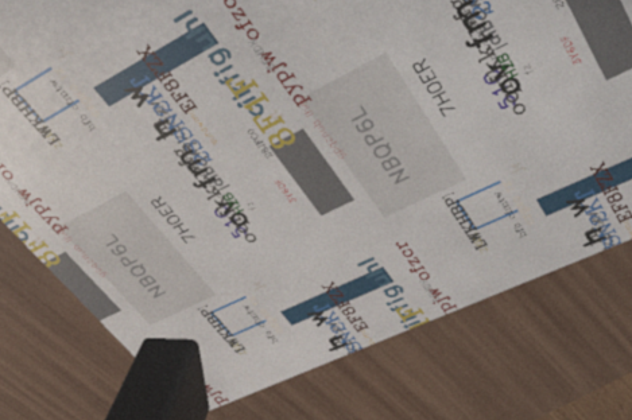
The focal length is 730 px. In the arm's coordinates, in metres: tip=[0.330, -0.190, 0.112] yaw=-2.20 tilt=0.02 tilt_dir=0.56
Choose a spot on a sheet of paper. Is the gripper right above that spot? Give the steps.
Sheet of paper: at (391, 34)
Spot straight below the gripper: (435, 126)
Error right in the image: about -0.013 m
Error up in the image: about 0.028 m
Image right, in the arm's axes = (cos(yaw), sin(yaw)) = (cos(-2.20), sin(-2.20)) = (-0.589, -0.808)
Image up, in the arm's axes = (-sin(yaw), cos(yaw)) = (0.808, -0.589)
Move = error right * image right + error up * image up = -0.013 * (-0.589, -0.808) + 0.028 * (0.808, -0.589) = (0.030, -0.006) m
Target = tip + move = (0.330, -0.190) + (0.030, -0.006) = (0.360, -0.196) m
Distance to move = sqrt(0.030^2 + (-0.006)^2) = 0.031 m
Lined up (within 0.02 m)? 0.031 >= 0.02, so no
